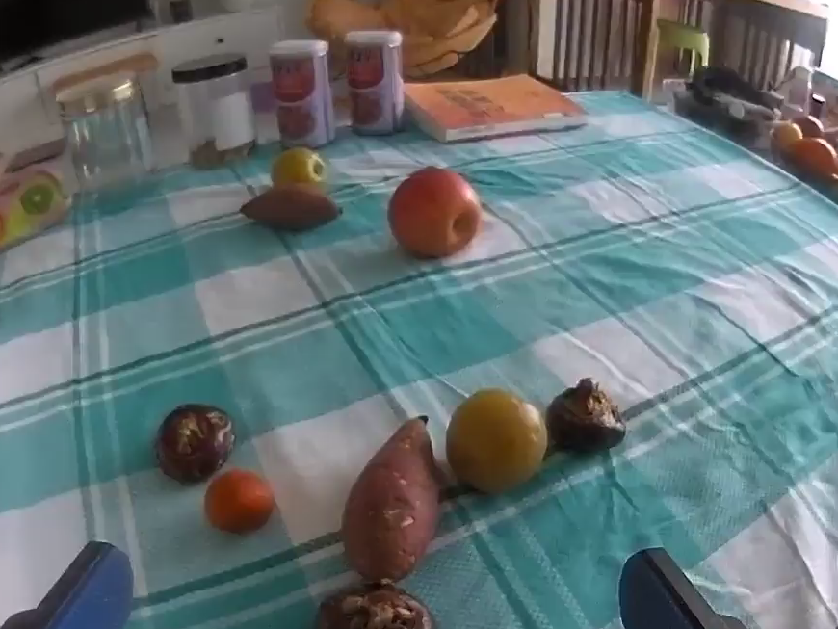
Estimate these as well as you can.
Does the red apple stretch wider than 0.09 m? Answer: no
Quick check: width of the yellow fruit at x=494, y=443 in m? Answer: 0.046 m
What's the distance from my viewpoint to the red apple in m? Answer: 0.404 m
